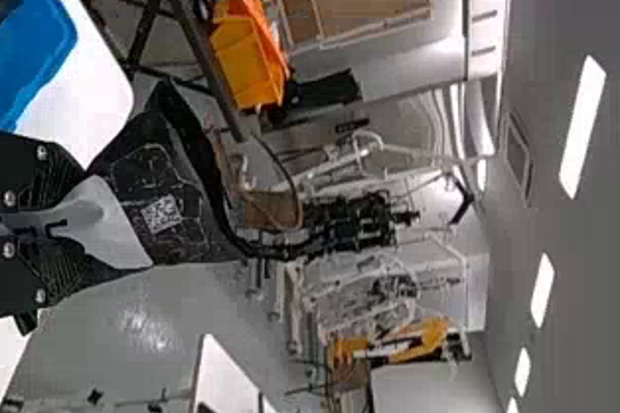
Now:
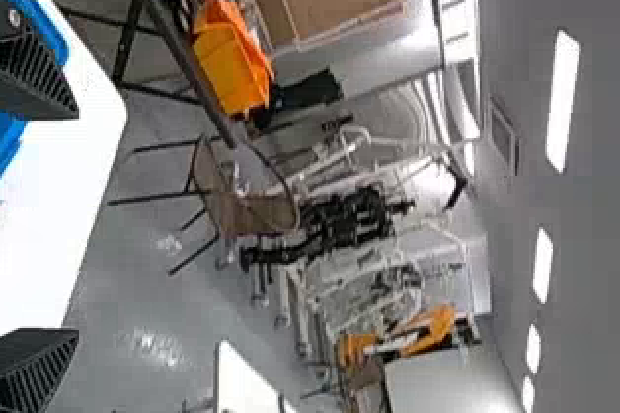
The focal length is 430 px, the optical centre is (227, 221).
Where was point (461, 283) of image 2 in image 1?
[457, 298]
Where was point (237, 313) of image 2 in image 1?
[232, 305]
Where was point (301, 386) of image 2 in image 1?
[288, 382]
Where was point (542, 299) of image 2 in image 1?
[537, 323]
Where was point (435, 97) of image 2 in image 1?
[454, 109]
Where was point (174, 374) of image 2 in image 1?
[161, 358]
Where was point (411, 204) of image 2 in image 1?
[416, 215]
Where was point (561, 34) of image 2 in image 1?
[589, 60]
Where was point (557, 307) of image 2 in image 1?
[551, 333]
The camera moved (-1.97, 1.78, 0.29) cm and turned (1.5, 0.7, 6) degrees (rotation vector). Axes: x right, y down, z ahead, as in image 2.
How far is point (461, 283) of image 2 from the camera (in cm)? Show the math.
Same point in image 1: (457, 298)
Lens distortion: small
Corrected for the turn = (457, 298) rotated by (-1.5, -0.7, -6) degrees = (459, 285)
Disparity in x = 459 - 461 = -2 px, too small to triangulate
Depth by eye ≈ 573.7 cm
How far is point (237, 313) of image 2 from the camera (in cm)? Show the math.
Same point in image 1: (232, 305)
Lens distortion: small
Corrected for the turn = (232, 305) rotated by (-1.5, -0.7, -6) degrees = (236, 316)
Disparity in y = 316 - 313 = 3 px, too small to triangulate
Depth by eye ≈ 315.1 cm
